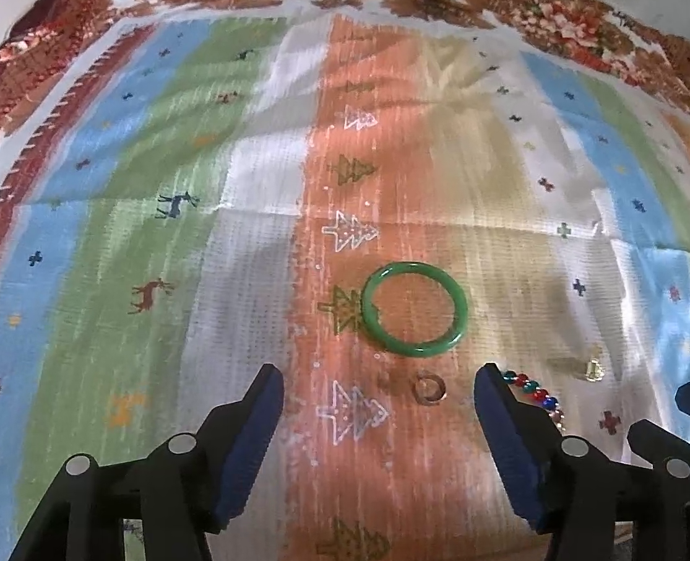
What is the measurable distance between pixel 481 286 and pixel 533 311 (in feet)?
0.150

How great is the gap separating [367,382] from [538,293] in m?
0.153

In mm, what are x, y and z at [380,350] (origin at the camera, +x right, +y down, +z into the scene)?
(22, 44, 239)

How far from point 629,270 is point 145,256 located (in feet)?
1.376

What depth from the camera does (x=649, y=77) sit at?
581 mm

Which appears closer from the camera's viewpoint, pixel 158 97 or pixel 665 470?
pixel 665 470

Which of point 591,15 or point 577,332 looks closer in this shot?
point 577,332

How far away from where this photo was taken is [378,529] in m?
0.182

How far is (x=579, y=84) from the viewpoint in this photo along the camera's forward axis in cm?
48.1

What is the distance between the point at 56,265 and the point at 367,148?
0.962 ft

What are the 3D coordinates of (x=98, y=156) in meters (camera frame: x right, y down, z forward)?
(-0.250, -0.121, 0.308)

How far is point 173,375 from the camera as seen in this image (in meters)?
0.215

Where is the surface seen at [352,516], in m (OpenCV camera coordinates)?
(0.002, 0.132, 0.184)

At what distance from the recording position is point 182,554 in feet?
0.159

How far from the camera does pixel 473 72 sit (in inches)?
17.13

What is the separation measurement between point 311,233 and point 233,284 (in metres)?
0.070

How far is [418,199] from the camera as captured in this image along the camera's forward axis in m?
0.308

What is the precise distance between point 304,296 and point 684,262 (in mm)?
416

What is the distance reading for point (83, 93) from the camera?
367 millimetres

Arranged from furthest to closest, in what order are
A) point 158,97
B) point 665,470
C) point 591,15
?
point 591,15, point 158,97, point 665,470

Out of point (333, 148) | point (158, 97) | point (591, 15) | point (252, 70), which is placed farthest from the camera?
point (591, 15)

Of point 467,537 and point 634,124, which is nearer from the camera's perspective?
point 467,537

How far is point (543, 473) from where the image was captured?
0.067 metres
